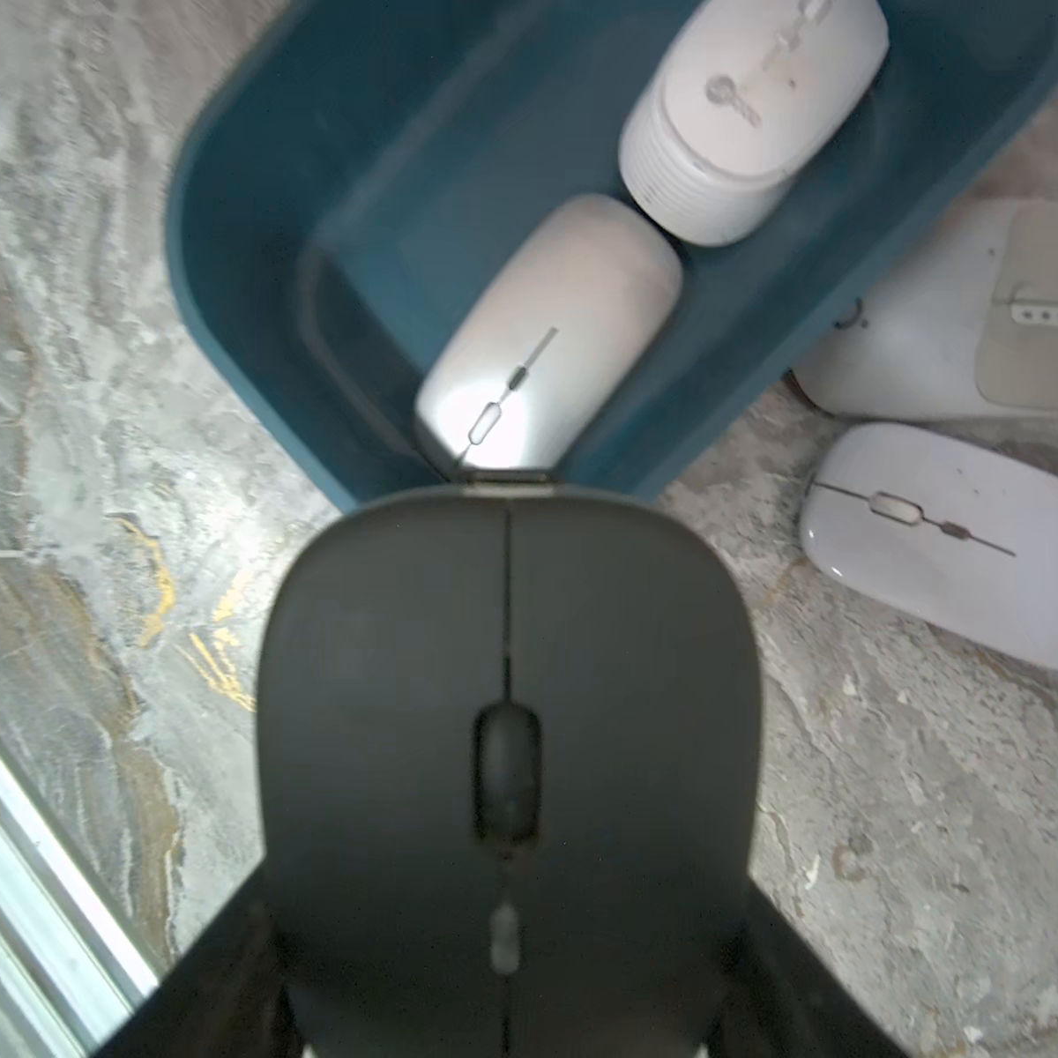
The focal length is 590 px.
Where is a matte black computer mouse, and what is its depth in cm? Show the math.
Location: (510, 681)
Opposite edges: (259, 773), (756, 773)
Size in pixels = 756 - 259 = 497 px
Physical size ≈ 5.6 cm
Distance = focal length × physical size / size in pixels = 590 × 5.6 / 497 = 6.6 cm
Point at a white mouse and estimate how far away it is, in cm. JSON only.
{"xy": [957, 534], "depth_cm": 19.7}
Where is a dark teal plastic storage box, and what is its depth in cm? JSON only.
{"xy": [405, 126], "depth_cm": 22.5}
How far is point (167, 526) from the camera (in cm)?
24.5
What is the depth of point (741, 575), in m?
0.227
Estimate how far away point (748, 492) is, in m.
0.226
